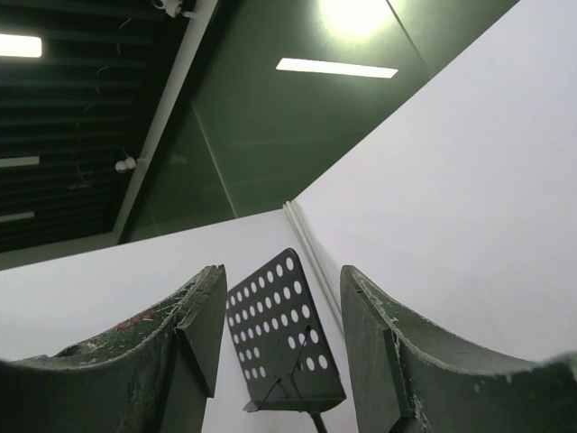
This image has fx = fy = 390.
Q1. depth of pixel (170, 267)
A1. 1.04 meters

Q2. Tell me the distance from the viewpoint to pixel (184, 179).
A2. 2.21 meters

Q3. Pixel (296, 78) — depth?
A3. 1.38 meters

Q4. What is the distance between pixel (296, 78) and pixel (170, 267), measured point to point?
A4. 0.79 meters

Q5. Could you estimate how far pixel (103, 292) is from the camera?
A5. 0.93 meters

Q6. What depth would a depth sensor at the camera report for pixel (351, 334)?
A6. 0.12 meters

